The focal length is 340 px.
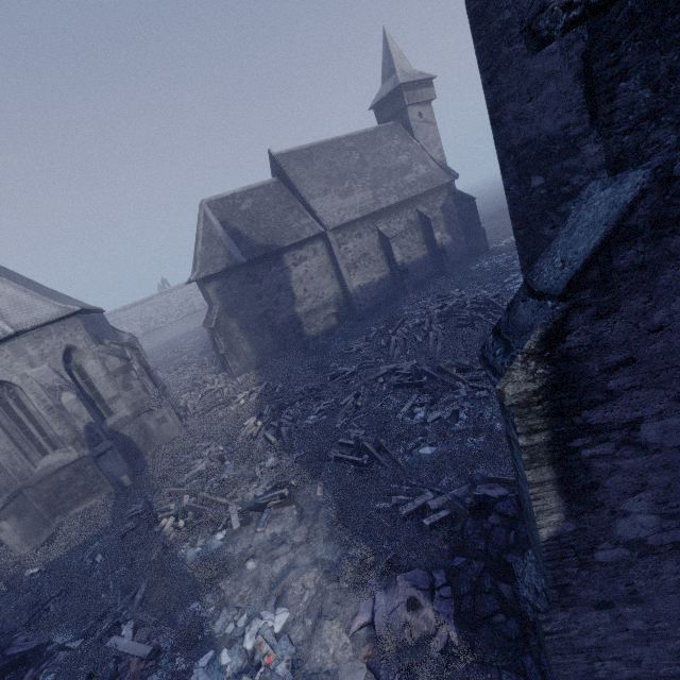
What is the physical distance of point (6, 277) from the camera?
14875mm

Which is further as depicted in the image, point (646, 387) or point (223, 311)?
point (223, 311)

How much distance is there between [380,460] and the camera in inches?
379

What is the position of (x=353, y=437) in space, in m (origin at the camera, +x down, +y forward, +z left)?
(3.05, 10.66, -0.42)

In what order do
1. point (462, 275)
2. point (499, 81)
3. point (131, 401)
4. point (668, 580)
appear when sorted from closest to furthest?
point (668, 580) < point (499, 81) < point (131, 401) < point (462, 275)

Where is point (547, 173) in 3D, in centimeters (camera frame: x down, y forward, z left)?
(-241, 492, -301)

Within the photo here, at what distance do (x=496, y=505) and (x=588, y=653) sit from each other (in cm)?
283

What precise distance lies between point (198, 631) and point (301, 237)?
2026 cm

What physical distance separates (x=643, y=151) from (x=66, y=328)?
18.3 meters

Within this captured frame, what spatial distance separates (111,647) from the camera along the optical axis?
7.55 m

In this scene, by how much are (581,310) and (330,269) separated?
2279 cm

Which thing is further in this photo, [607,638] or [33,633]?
[33,633]

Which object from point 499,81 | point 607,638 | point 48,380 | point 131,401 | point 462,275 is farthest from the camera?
point 462,275

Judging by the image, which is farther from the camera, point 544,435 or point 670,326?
point 544,435

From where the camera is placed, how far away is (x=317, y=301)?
2419 centimetres

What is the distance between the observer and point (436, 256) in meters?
27.7

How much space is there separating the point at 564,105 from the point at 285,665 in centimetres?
977

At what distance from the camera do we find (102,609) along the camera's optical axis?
27.6ft

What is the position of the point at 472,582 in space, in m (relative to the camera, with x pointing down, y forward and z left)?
(3.91, 5.47, -2.13)

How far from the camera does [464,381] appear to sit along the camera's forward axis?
11898mm

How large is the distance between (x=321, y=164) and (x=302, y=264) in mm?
8459

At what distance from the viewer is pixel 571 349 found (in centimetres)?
254

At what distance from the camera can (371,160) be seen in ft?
89.0
